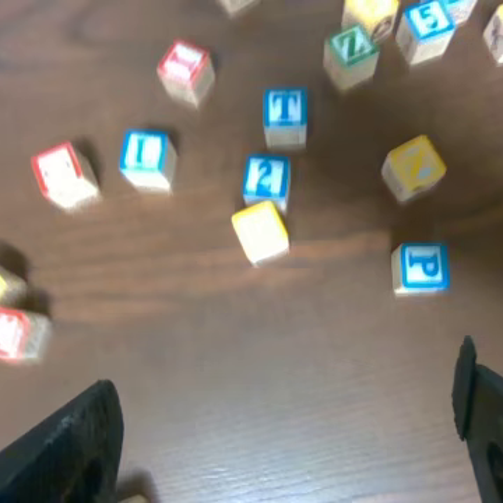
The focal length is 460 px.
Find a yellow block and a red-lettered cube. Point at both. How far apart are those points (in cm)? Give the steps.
Yellow block: pixel (261, 232), depth ~ 30.1 cm
Red-lettered cube: pixel (187, 67), depth ~ 32.9 cm
Offset in the image plane ~ 13.3 cm
Depth offset = 32.9 - 30.1 = 2.8 cm
Straight-line distance = sqrt(offset in the image plane**2 + depth offset**2) = sqrt(13.3**2 + 2.8**2) = 13.6 cm
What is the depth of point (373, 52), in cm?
32.7
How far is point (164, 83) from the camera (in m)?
0.340
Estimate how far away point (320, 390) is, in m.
0.306
